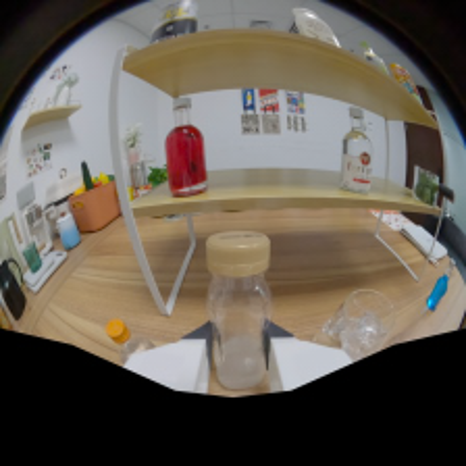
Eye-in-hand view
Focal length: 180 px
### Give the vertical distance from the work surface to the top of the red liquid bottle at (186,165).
25.0 centimeters

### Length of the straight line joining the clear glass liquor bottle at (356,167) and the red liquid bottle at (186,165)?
16.9 centimeters

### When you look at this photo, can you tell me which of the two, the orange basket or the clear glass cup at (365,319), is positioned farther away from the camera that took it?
the orange basket

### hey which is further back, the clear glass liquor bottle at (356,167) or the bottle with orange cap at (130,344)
the clear glass liquor bottle

